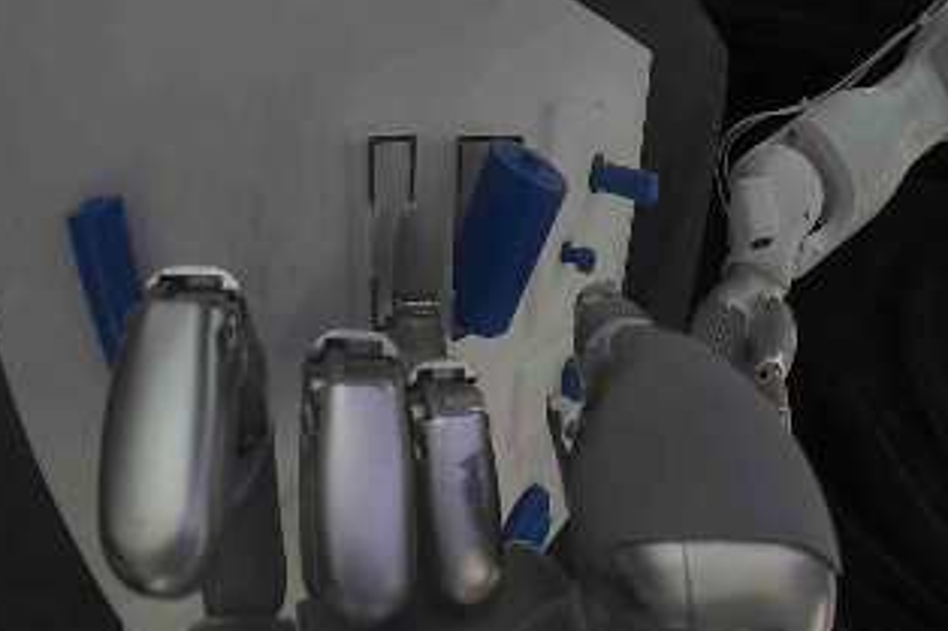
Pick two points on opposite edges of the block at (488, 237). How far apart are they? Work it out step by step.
Actual size ~ 3.1 cm
Edge pixels: (459, 226), (538, 258)
Apparent size = sqrt((538 - 459)**2 + (258 - 226)**2) = 85 px
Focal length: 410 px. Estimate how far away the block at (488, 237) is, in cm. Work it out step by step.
Depth = focal length * actual size / apparent size = 410 * 3.1 / 85 = 15.0 cm
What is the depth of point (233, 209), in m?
0.100
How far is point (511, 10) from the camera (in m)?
0.168
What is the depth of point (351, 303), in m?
0.141
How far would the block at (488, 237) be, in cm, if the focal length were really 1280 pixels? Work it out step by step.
Depth = focal length * actual size / apparent size = 1280 * 3.1 / 85 = 46.7 cm
